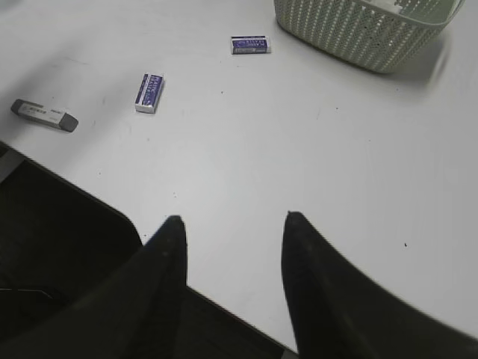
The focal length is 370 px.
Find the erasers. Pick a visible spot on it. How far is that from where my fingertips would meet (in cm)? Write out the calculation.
Where the fingertips would meet: pixel (237, 242), depth ~ 12.1 cm
Erasers: pixel (45, 115), depth ~ 35.8 cm
Forward = object depth - fingertip depth = 35.8 - 12.1 = 23.7 cm
Right of the fingertips ~ -18.8 cm
Down from the fingertips ~ -7.4 cm
Straight-line distance = sqrt(forward**2 + right**2 + down**2) = sqrt(23.7**2 + (-18.8)**2 + (-7.4)**2) = 31.1 cm
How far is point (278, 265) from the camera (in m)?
0.321
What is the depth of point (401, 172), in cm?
38.1
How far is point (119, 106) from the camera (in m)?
0.386
